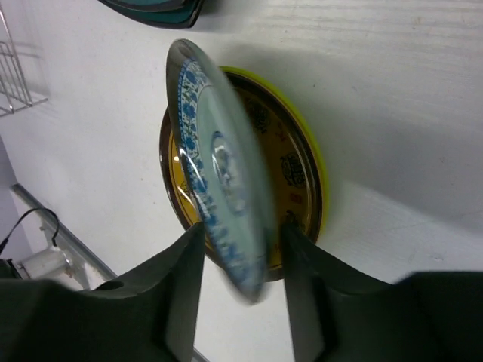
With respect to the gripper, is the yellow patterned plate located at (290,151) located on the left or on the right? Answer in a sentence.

Horizontally, the yellow patterned plate is offset from the gripper to the right.

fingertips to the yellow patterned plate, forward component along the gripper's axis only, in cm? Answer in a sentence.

Moving straight along its axis, the tool tip reaches the level of the yellow patterned plate after 5 centimeters.

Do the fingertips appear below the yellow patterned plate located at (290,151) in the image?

Yes.

